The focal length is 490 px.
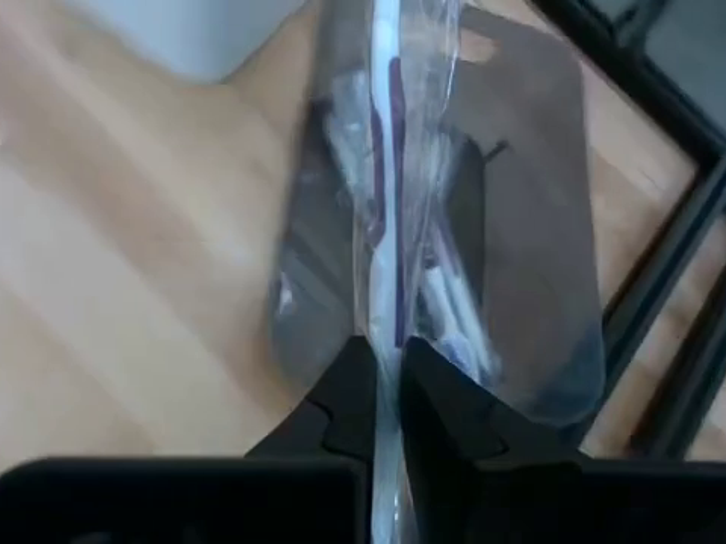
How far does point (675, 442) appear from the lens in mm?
294

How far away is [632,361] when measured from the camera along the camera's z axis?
0.314 m

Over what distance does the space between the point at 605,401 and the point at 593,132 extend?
198mm

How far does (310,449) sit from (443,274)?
0.214 metres

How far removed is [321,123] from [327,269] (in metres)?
0.092

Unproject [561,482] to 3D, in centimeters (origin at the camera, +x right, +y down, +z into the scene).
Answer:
(1.6, 1.7, 4.0)

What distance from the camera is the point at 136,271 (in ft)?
0.766

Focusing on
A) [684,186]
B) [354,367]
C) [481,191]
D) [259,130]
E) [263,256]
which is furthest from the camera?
[684,186]

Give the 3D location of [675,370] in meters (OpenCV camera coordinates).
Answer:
(0.198, 0.063, 0.319)

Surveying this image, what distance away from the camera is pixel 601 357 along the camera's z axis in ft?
1.006

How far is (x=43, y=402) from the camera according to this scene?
0.203 m

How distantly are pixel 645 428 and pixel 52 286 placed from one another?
333 mm

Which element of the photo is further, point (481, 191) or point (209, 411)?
point (481, 191)

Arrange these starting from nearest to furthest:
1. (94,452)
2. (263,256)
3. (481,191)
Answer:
1. (94,452)
2. (263,256)
3. (481,191)

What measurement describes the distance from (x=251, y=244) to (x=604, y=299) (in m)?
0.229

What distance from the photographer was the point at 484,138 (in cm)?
33.1

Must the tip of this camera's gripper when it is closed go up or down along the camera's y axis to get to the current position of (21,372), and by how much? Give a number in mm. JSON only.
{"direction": "down", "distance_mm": 25}

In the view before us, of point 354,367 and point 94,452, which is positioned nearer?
point 354,367

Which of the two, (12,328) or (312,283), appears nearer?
(12,328)

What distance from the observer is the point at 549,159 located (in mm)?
347

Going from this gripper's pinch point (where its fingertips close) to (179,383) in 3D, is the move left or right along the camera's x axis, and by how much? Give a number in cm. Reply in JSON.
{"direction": "left", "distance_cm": 9.1}

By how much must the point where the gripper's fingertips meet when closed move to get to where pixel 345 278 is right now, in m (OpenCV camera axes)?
(-0.015, -0.015, 0.159)

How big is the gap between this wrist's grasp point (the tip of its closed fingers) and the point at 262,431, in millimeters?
144

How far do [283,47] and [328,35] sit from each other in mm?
33

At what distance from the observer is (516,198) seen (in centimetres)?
32.5

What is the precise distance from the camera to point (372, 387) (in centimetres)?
8.0

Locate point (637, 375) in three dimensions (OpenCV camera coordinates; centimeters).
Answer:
(17.1, 6.5, 31.3)
